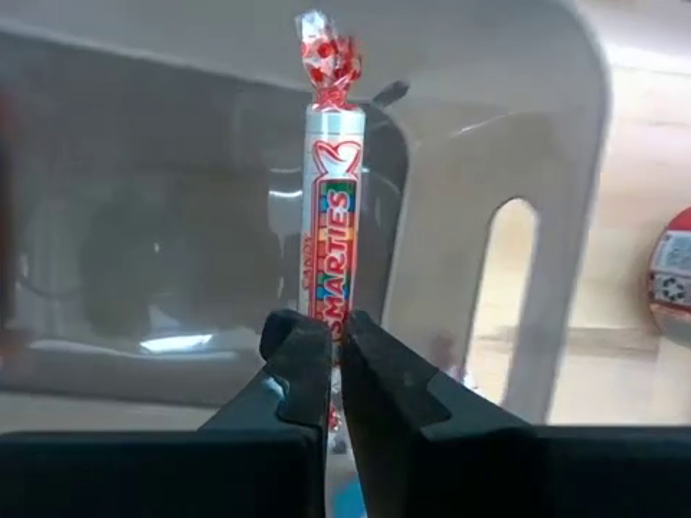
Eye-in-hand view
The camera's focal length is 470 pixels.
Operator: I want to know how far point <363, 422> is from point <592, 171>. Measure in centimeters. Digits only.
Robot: 16.8
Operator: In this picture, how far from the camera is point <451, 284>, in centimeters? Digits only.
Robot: 19.2
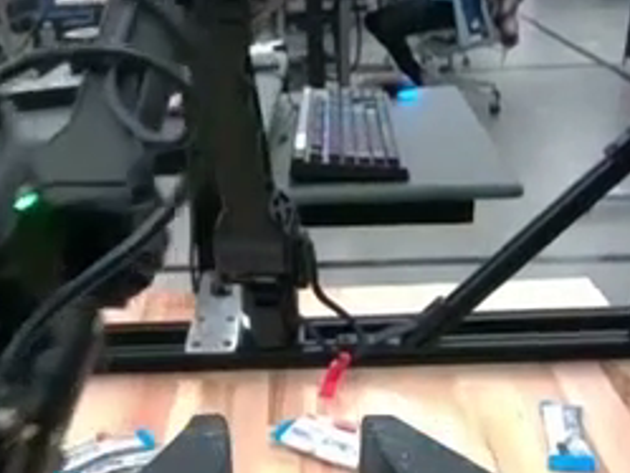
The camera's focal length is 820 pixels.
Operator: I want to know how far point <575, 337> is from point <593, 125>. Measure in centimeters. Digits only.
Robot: 354.5
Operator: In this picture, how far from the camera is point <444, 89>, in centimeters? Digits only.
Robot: 163.7
